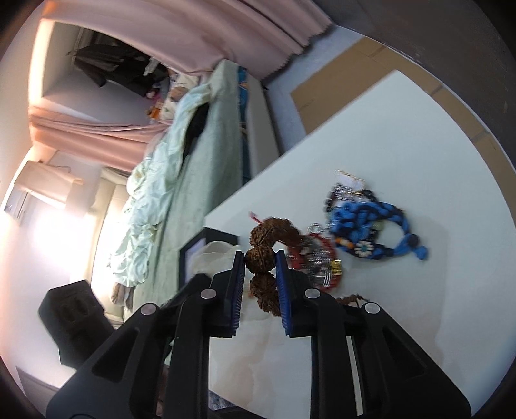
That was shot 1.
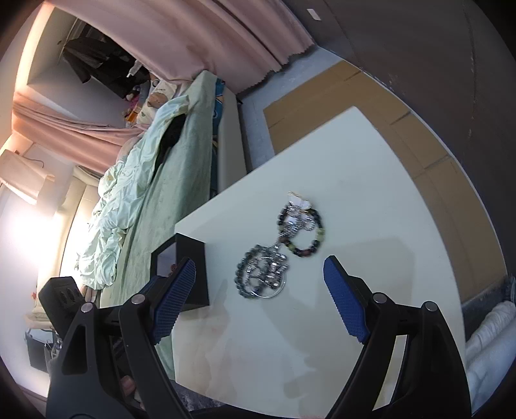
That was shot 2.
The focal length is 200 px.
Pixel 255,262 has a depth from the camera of 0.26 m.
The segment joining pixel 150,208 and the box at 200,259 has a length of 0.44 m.
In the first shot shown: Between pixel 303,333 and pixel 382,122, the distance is 0.21 m.
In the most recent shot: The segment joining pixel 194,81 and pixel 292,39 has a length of 0.80 m.
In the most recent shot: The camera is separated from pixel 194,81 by 1.18 m.
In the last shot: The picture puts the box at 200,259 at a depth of 0.32 m.
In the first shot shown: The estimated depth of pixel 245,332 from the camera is 0.23 m.
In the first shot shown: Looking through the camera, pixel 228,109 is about 0.78 m away.
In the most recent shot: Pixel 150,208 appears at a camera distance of 0.63 m.
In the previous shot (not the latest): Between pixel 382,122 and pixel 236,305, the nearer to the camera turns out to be pixel 236,305.
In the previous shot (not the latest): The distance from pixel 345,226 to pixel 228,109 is 0.78 m.
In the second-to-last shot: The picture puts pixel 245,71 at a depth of 1.25 m.
